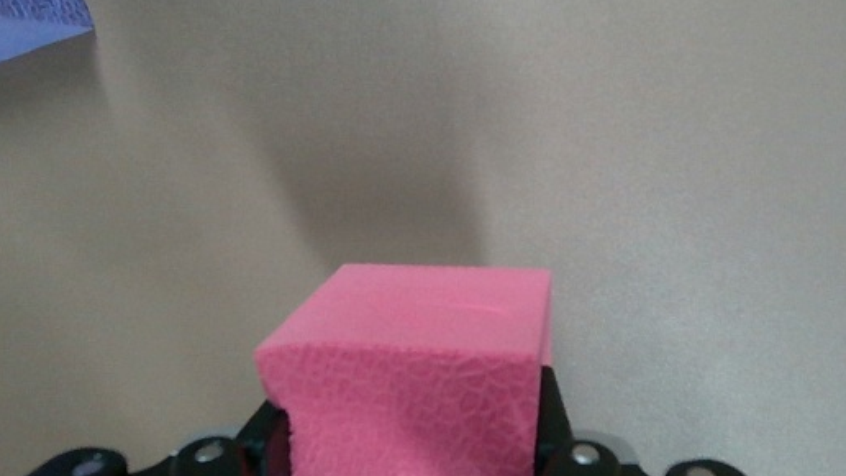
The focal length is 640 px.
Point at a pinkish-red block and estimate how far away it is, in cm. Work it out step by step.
Position in the image: (402, 371)
Opposite edges: (289, 414), (536, 414)
Size in the image = 536 - 289 = 247 px
Actual size ≈ 5.1 cm
Depth = focal length · actual size / size in the image = 640 · 5.1 / 247 = 13.2 cm
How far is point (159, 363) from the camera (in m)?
0.27
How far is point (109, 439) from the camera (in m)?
0.28
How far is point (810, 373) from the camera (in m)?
0.25
